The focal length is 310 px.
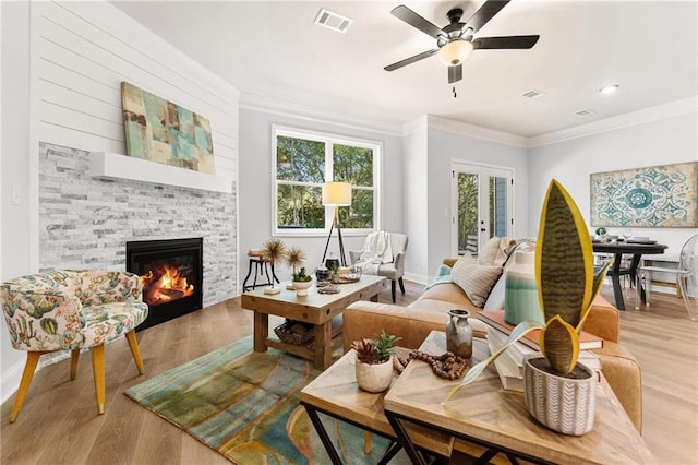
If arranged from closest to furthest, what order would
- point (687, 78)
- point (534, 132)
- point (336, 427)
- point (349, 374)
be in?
1. point (349, 374)
2. point (336, 427)
3. point (687, 78)
4. point (534, 132)

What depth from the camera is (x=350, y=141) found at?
5090 millimetres

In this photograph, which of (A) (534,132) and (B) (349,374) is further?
(A) (534,132)

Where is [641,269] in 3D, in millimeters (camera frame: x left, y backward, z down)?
(-3503, -3686, 437)

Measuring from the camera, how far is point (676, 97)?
13.8 feet

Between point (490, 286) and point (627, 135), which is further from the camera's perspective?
point (627, 135)

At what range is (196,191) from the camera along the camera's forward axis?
136 inches

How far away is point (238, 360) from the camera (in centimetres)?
220

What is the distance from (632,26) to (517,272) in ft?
10.7

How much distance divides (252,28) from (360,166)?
282cm

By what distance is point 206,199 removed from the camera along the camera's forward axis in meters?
3.58

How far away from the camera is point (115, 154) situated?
2.46 meters

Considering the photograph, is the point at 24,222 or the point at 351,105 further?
the point at 351,105

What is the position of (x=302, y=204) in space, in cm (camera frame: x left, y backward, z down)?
(71, -475, -43)

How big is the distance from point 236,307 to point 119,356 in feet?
4.53

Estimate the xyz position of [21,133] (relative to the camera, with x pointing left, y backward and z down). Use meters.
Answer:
(2.10, -1.97, -0.63)

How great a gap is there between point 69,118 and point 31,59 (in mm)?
389

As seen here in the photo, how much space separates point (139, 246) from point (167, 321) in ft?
2.65

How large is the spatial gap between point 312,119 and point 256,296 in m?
3.25

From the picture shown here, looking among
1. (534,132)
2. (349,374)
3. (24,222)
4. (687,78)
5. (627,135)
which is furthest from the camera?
(534,132)

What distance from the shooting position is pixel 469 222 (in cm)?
562

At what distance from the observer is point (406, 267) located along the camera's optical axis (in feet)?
17.8

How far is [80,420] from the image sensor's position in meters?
1.55
